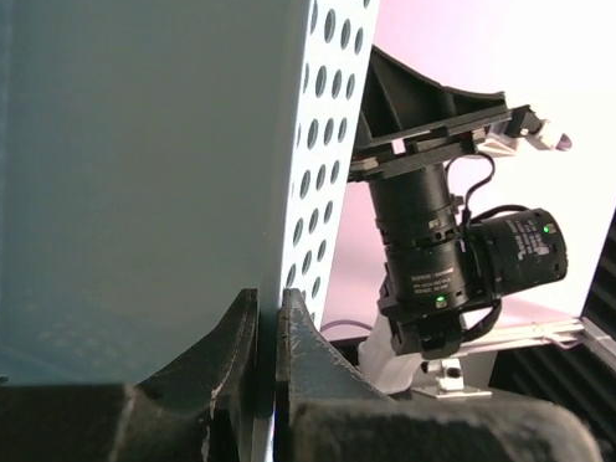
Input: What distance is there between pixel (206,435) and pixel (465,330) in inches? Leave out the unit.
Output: 14.9
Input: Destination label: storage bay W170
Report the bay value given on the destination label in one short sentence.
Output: The destination label gives the bay as W170.
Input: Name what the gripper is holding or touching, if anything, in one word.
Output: Basket
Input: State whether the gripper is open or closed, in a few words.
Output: Closed on a thin edge
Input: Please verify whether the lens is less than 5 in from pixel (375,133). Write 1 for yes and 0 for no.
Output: 0
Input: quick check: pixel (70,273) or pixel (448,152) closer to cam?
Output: pixel (70,273)
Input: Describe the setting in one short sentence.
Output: It is an indoor workspace with a black robotic device standing in front of a pale, pinkish surface.
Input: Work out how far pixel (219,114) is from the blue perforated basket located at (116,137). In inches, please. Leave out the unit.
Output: 2.0
